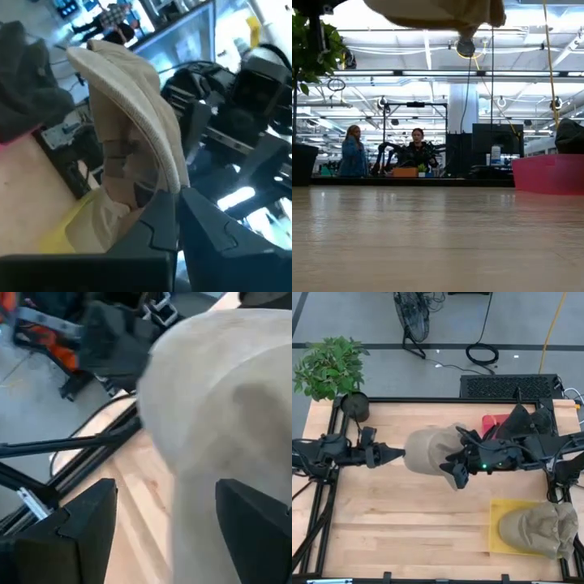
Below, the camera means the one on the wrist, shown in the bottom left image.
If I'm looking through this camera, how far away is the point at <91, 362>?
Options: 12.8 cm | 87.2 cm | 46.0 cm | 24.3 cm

24.3 cm

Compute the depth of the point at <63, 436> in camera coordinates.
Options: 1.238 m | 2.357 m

2.357 m

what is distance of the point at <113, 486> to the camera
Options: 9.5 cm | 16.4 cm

9.5 cm

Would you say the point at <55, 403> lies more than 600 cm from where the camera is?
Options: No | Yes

No

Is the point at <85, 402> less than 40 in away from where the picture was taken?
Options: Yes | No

No

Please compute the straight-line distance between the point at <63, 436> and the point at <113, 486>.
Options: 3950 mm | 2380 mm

2380 mm

